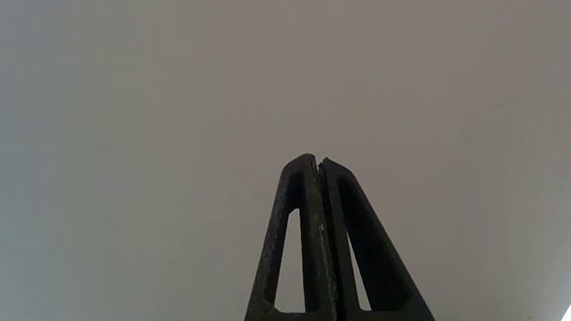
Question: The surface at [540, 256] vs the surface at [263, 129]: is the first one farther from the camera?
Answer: yes

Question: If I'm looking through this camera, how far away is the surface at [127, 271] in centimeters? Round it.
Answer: 66

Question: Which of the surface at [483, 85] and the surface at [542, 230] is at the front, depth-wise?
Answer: surface at [483, 85]

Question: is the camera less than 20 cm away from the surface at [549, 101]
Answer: no

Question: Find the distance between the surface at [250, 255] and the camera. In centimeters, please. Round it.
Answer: 63

